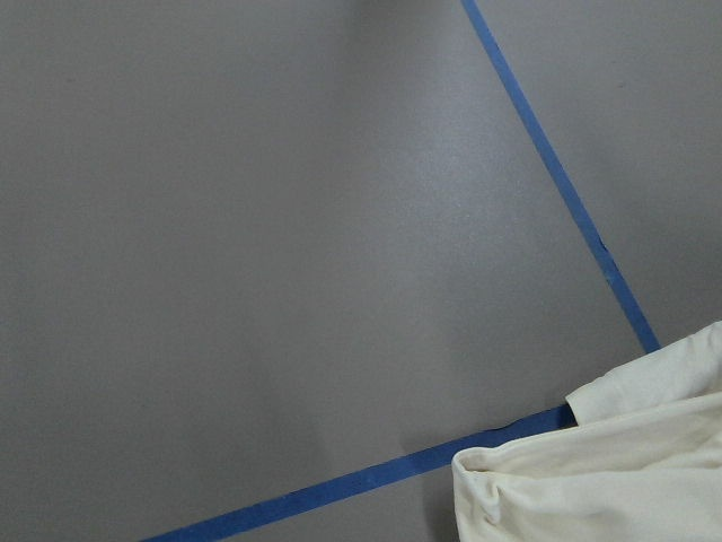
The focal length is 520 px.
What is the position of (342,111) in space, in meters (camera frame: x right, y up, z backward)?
(-0.012, 0.104, -0.337)

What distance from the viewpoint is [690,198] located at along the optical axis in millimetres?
322

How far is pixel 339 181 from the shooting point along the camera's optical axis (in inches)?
12.46

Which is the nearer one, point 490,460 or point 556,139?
point 490,460

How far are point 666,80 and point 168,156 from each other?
333 millimetres

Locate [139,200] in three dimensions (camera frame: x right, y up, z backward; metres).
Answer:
(-0.130, 0.043, -0.306)

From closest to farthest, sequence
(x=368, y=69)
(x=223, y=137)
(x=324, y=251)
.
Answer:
(x=324, y=251) < (x=223, y=137) < (x=368, y=69)

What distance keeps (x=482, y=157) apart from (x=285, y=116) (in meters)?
0.126

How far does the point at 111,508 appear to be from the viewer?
244 millimetres

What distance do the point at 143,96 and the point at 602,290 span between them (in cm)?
30.4

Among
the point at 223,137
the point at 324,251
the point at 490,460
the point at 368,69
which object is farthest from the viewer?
the point at 368,69

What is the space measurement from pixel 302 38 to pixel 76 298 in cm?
22.1

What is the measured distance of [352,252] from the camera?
299mm

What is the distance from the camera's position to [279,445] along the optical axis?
258mm

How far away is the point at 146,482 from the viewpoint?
0.817ft

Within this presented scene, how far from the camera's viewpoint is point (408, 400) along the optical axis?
26.8 centimetres

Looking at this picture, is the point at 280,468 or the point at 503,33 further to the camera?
the point at 503,33

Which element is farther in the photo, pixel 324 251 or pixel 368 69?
pixel 368 69

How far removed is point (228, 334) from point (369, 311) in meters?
0.076

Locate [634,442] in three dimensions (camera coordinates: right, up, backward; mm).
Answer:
(131, -81, -251)

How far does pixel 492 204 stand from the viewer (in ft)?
1.032

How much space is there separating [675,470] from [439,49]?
0.944 ft

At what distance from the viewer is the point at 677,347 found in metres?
0.275
